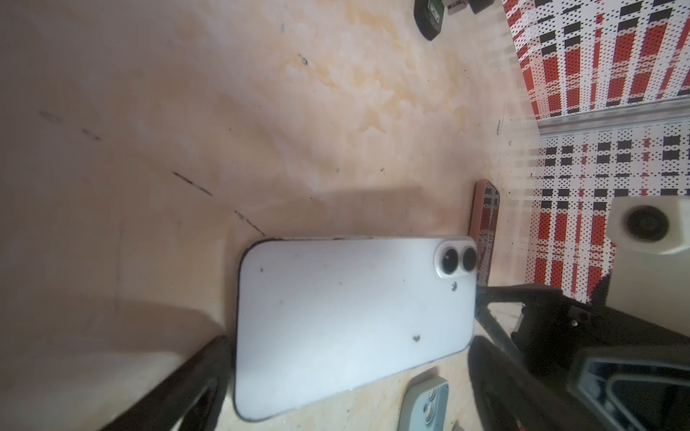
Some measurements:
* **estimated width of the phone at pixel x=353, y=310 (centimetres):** 7.0
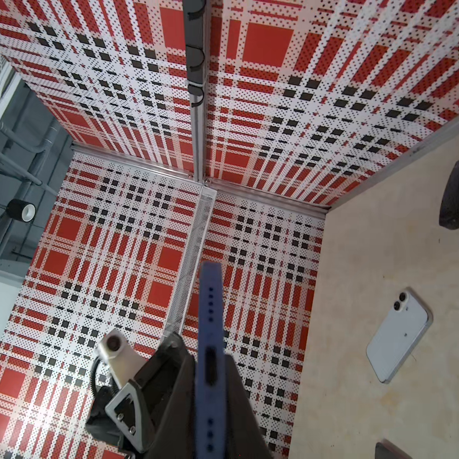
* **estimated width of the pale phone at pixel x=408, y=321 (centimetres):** 6.3
